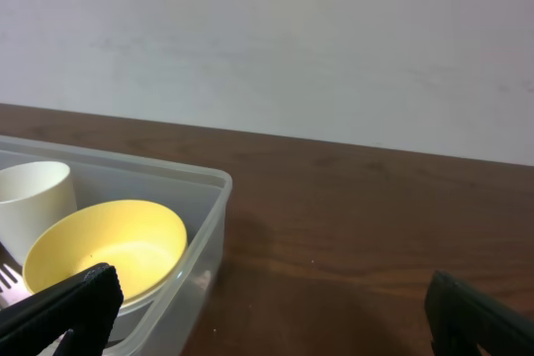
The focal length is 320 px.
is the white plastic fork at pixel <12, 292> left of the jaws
Yes

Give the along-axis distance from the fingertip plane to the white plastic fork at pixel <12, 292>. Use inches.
5.6 inches

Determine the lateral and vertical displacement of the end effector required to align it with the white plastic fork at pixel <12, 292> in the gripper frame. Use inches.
9.0 inches left; 5.5 inches down

